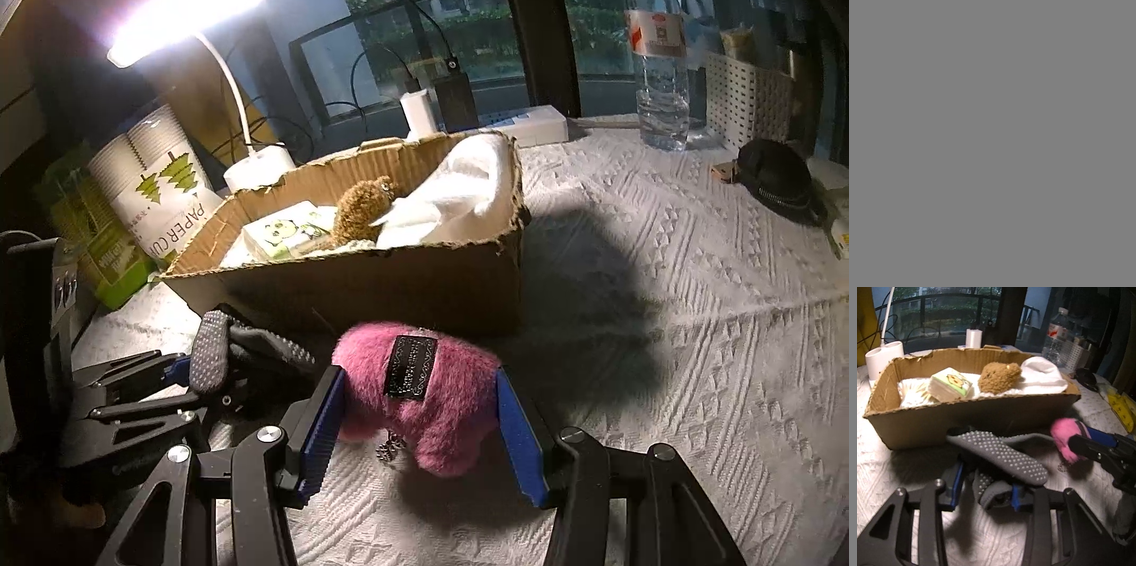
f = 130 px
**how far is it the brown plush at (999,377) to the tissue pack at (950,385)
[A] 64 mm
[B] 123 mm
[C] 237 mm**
A

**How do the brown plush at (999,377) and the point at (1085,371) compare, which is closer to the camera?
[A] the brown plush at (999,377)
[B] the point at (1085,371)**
A

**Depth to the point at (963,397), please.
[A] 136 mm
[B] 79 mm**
A

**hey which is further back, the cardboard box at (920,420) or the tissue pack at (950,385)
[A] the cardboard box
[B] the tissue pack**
B

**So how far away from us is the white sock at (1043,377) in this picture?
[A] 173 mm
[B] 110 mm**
A

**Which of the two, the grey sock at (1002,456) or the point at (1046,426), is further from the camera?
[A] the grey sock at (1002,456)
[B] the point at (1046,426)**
B

